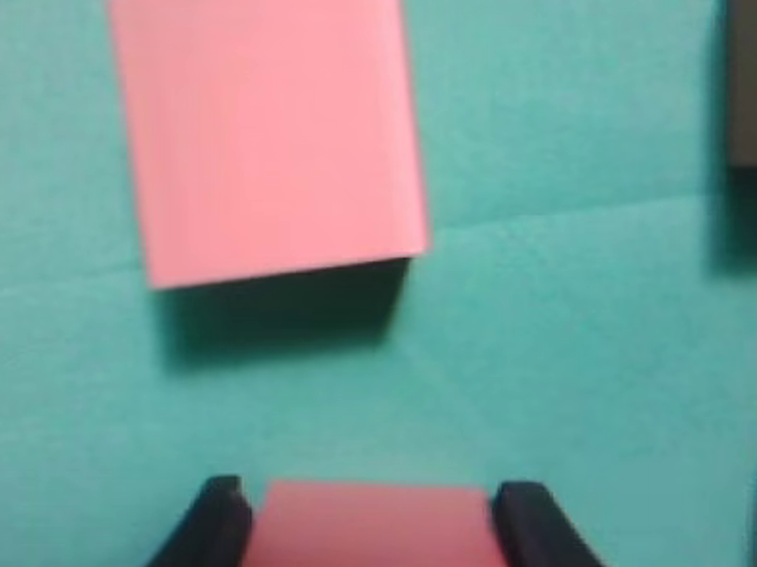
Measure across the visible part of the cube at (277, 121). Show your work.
True size ≈ 2.9 cm
Endpoints: (131, 142), (411, 103)
Size in pixels = √((411 − 131)² + (142 − 103)²) = 283 px
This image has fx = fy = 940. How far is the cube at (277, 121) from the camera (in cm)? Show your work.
Depth = focal length × true size ÷ size in pixels = 940 × 2.9 ÷ 283 = 9.6 cm
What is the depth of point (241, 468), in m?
0.128
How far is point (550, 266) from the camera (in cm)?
12.5
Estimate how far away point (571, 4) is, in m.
0.121
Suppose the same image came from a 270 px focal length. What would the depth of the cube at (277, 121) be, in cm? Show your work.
Depth = focal length × true size ÷ size in pixels = 270 × 2.9 ÷ 283 = 2.8 cm
